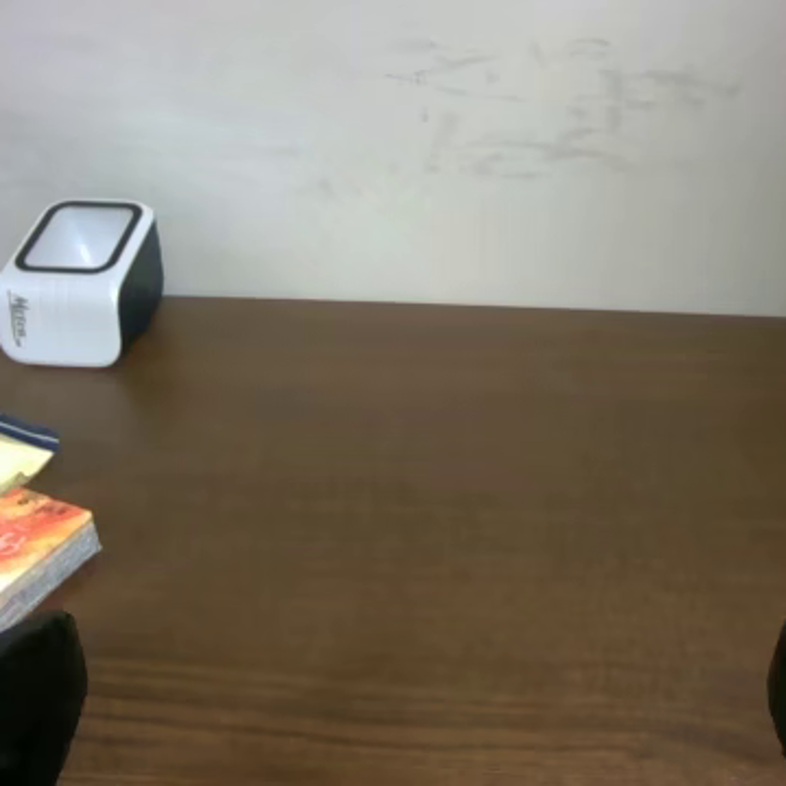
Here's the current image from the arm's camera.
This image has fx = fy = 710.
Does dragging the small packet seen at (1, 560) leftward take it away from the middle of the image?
Yes
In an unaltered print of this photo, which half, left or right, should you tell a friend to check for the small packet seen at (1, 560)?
Left
